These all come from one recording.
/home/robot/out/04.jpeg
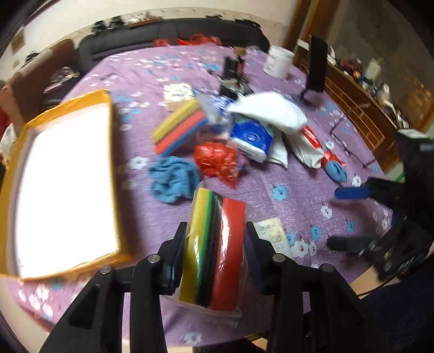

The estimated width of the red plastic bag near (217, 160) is 6.3 cm.
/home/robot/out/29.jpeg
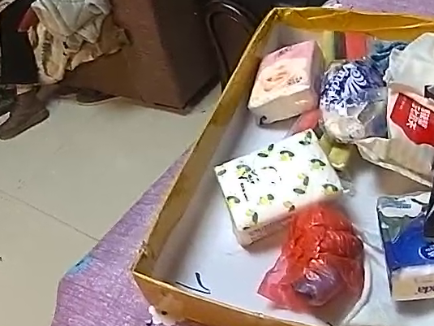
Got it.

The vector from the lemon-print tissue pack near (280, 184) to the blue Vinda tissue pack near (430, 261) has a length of 10.9 cm.
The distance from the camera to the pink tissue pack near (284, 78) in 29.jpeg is 38.6 cm.
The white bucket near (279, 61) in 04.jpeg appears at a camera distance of 40.9 cm.
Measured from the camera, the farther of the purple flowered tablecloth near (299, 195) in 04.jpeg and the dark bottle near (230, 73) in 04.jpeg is the dark bottle.
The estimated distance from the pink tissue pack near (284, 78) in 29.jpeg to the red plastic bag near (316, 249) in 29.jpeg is 16.7 cm.
